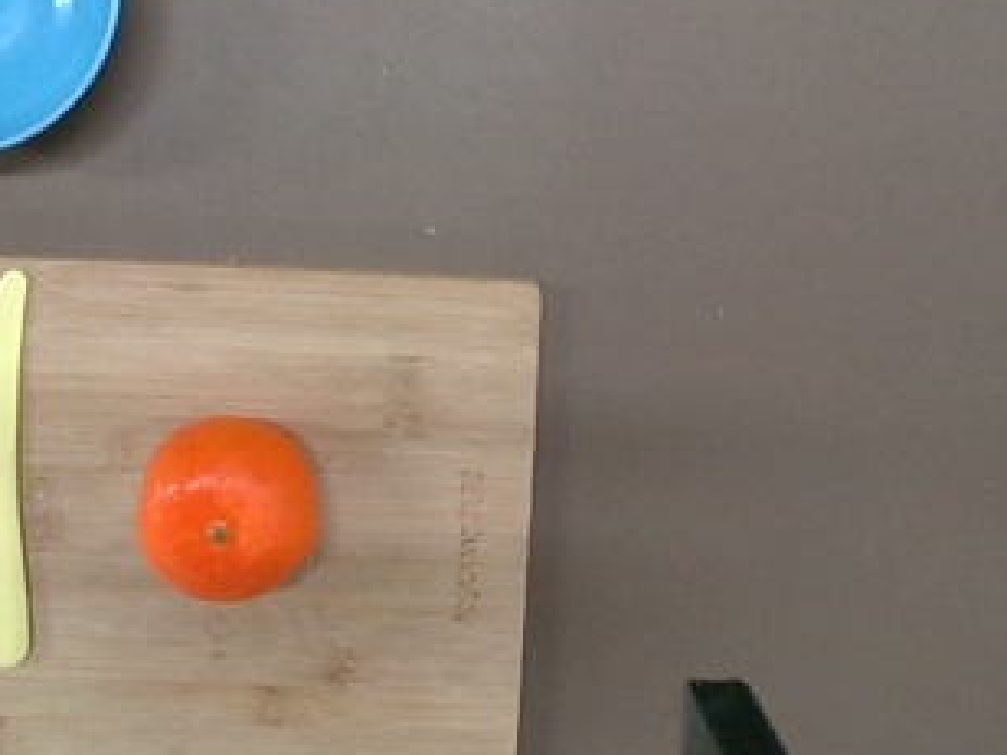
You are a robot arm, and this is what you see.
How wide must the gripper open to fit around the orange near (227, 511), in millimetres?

72 mm

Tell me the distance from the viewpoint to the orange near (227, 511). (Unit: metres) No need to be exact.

0.50 m

